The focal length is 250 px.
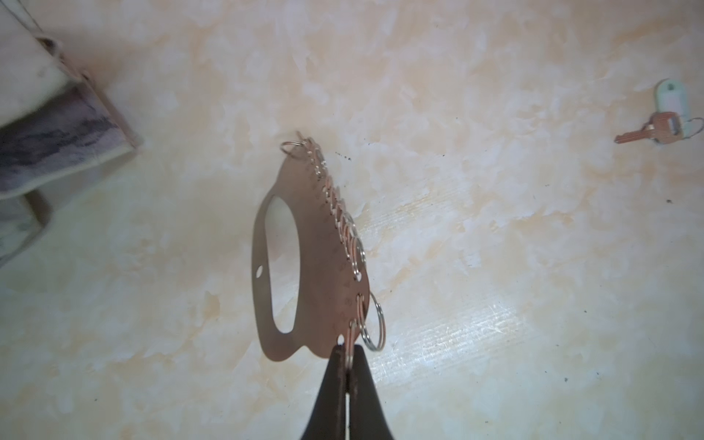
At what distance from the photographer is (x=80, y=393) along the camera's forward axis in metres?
0.20

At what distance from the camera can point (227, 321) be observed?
8.04 inches

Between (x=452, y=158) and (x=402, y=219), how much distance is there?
0.213 ft

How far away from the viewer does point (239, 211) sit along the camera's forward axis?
0.682 feet

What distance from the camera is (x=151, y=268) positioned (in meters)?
0.21

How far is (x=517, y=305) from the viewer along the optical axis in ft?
0.67

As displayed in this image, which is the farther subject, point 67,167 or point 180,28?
point 180,28

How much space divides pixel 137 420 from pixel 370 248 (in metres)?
0.23

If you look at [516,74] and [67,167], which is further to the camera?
[516,74]

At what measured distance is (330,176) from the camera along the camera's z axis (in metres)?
0.21

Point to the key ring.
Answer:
[323,274]

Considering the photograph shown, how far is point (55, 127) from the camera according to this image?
0.635 feet

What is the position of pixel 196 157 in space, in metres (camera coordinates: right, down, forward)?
(-0.129, -0.047, 0.210)

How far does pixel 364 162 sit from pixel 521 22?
0.18 meters

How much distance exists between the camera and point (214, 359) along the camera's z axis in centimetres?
20.3

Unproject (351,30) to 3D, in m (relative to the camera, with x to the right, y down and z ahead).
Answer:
(0.004, -0.151, 0.214)

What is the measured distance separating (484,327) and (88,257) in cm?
33.5
